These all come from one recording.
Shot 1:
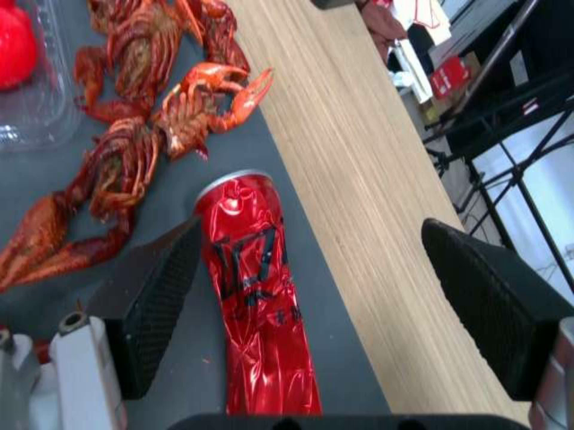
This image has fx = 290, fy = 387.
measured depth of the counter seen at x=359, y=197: 12.1 inches
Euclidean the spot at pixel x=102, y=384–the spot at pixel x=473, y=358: 15.2 inches
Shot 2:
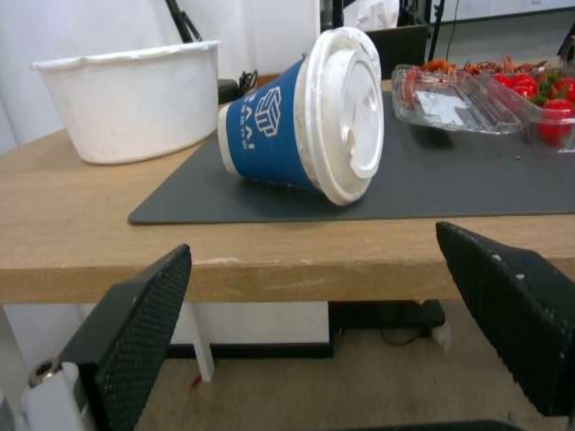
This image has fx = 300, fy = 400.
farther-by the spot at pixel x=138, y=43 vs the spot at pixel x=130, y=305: 27.5 inches
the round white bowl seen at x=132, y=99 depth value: 13.0 inches
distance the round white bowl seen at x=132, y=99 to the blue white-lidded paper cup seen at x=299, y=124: 9.3 inches
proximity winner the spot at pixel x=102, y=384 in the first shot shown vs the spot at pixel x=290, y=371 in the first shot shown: the spot at pixel x=102, y=384 in the first shot shown
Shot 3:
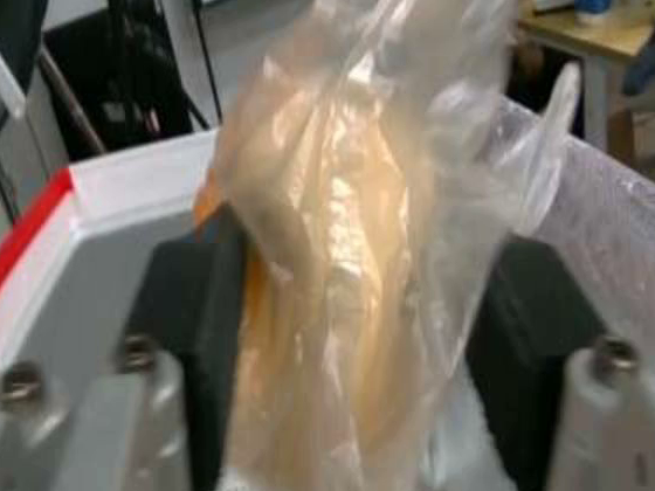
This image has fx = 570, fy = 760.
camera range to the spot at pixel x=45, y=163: 80.0 inches
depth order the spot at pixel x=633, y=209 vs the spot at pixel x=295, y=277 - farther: the spot at pixel x=633, y=209
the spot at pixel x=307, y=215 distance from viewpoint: 4.7 inches
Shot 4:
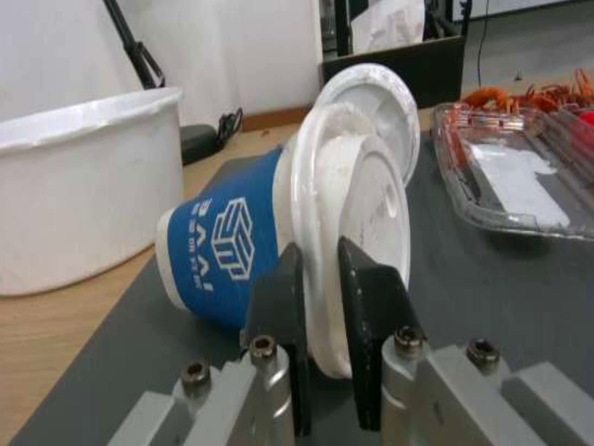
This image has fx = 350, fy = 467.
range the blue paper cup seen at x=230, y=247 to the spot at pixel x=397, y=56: 19.7 inches
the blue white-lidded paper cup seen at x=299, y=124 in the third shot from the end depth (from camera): 7.4 inches
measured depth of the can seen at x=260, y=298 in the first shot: 6.5 inches
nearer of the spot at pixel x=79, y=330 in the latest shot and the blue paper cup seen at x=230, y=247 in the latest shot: the blue paper cup seen at x=230, y=247 in the latest shot
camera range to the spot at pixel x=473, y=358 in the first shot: 13.2 inches
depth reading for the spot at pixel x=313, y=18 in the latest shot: 25.1 inches
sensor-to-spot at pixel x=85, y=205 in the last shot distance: 10.4 inches
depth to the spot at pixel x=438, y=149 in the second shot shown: 11.6 inches
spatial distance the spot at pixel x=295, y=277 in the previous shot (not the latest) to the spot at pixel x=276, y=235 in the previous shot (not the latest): 0.3 inches
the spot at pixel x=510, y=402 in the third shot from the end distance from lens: 35.9 inches
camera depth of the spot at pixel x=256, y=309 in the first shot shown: 6.4 inches
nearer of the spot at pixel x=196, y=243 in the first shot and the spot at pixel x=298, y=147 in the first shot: the spot at pixel x=196, y=243 in the first shot
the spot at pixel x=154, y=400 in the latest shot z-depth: 3.2 inches
